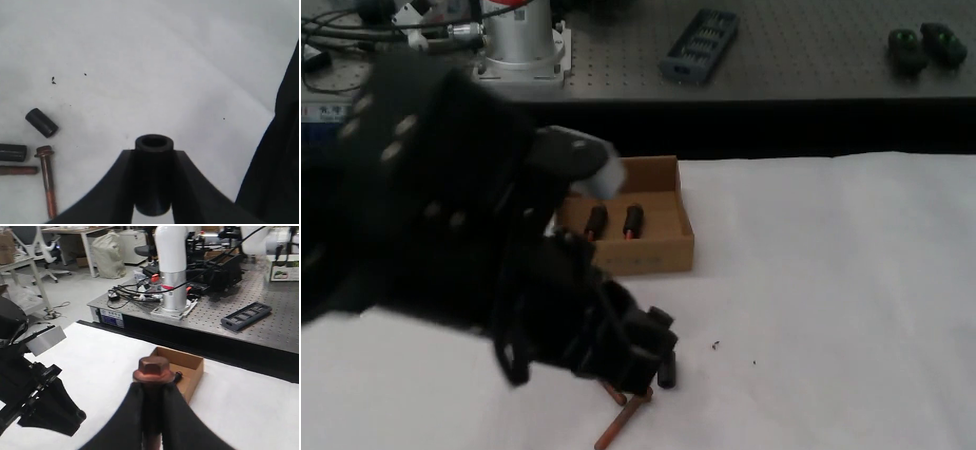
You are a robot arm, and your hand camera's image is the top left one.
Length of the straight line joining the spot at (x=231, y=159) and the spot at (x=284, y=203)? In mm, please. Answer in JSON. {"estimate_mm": 99}
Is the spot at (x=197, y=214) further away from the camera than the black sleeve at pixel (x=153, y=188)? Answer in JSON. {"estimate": false}
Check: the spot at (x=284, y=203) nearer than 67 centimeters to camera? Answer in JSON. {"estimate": true}
